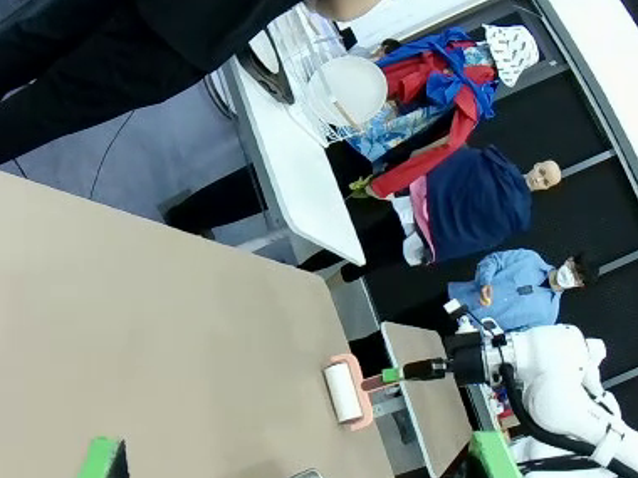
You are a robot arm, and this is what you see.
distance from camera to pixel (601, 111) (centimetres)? 296.3 cm.
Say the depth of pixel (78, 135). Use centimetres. 213.6 cm.
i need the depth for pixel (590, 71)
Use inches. 116.6 in.
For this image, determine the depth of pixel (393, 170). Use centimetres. 216.8 cm.
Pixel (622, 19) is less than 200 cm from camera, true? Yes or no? No.
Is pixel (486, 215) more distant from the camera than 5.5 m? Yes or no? No.
